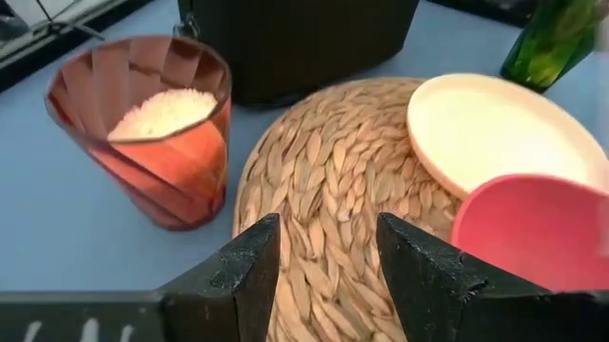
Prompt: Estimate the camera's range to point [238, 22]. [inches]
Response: 9.4 in

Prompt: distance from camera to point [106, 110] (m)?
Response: 0.185 m

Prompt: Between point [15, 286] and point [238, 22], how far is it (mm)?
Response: 235 mm

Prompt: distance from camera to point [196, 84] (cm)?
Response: 20.2 cm

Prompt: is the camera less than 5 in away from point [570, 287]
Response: no

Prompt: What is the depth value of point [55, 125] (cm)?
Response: 27.1 cm

